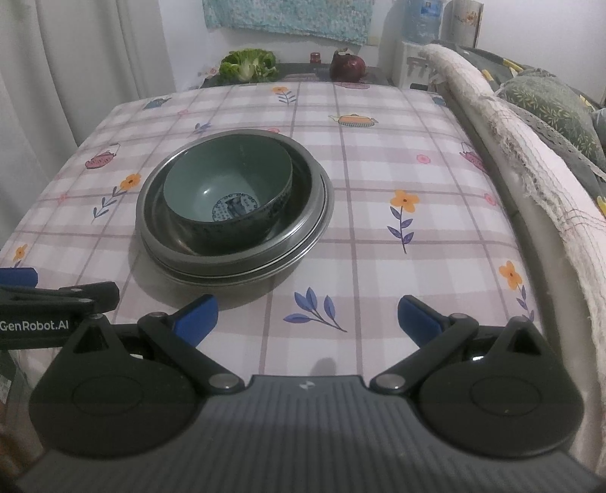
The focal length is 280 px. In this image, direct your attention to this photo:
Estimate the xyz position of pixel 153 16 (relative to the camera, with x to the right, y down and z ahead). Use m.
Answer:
(-0.908, -1.277, 1.120)

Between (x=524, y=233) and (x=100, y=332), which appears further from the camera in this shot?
(x=524, y=233)

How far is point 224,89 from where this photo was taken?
54.3 cm

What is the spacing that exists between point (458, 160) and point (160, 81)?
5.970 ft

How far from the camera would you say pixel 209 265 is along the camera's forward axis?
7.38 inches

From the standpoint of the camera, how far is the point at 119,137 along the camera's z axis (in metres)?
0.438

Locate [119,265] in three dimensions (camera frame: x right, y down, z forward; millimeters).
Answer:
(-199, 35, 250)

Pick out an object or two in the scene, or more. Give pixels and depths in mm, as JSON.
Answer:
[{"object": "steel bowl", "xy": [303, 167], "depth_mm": 251}, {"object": "padded rail", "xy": [530, 159], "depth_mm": 298}, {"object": "plates", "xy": [326, 212], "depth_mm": 232}, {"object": "green bowl", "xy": [227, 182], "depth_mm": 281}]

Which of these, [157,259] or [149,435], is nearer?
[149,435]

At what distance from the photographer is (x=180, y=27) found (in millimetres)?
1354

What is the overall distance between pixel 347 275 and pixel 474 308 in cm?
12.2

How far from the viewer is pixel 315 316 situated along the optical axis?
0.219m

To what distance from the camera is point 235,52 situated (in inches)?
25.89

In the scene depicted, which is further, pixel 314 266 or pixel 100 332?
pixel 314 266

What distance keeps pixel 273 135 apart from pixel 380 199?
13.5 cm

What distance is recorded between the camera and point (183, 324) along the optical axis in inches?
3.70

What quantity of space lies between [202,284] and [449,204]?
0.275 meters

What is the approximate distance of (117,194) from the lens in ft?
1.066
